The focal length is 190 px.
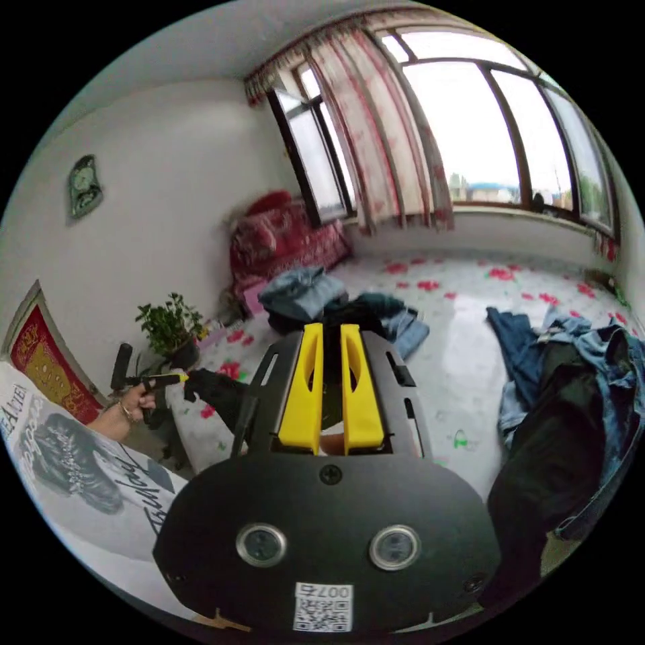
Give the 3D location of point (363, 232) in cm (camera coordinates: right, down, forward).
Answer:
(36.9, -87.2, 153.9)

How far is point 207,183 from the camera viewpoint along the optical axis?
109.5 cm

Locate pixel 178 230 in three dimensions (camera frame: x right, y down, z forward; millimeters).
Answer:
(-1102, -761, 1078)

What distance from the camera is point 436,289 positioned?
0.941m

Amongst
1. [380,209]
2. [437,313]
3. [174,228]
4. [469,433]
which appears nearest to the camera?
[469,433]

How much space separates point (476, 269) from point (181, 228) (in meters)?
2.178

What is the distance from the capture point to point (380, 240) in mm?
1571

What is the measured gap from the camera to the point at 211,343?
1.142 m

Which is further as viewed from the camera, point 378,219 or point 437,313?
point 378,219

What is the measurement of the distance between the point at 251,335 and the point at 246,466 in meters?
1.099

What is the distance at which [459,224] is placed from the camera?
1.144 metres

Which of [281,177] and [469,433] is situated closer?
[469,433]

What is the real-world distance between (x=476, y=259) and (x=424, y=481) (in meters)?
1.706

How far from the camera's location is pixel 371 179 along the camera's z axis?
1.265m

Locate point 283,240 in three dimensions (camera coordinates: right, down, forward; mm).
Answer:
(-286, -657, 1271)

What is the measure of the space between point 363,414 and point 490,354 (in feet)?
2.392

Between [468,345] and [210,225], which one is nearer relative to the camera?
[468,345]

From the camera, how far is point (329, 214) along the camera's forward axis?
1596 mm

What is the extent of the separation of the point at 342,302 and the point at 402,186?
4.026 ft

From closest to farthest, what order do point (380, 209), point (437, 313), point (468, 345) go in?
point (468, 345) → point (437, 313) → point (380, 209)

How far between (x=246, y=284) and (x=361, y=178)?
127.9 centimetres

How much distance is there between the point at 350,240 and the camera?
1704mm

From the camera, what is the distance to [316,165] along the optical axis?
1.405 metres
